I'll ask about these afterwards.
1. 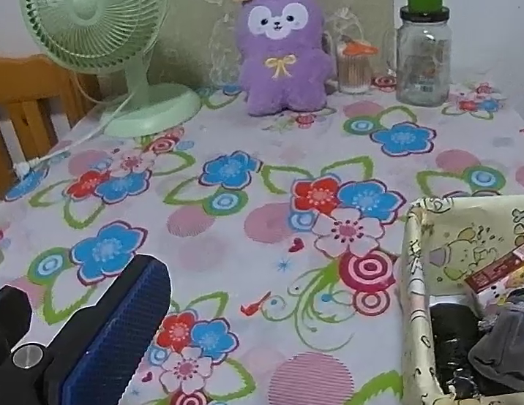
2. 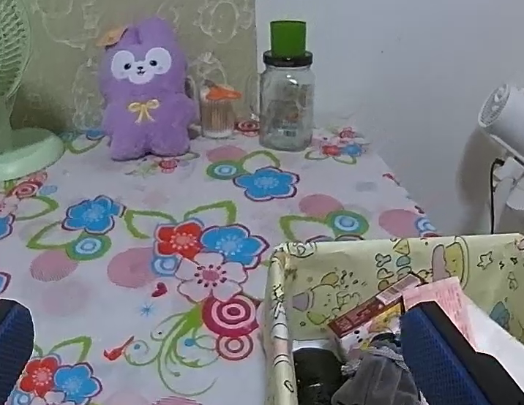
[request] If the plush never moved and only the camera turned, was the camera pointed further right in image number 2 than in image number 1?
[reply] Yes.
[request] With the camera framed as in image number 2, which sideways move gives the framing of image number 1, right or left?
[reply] Left.
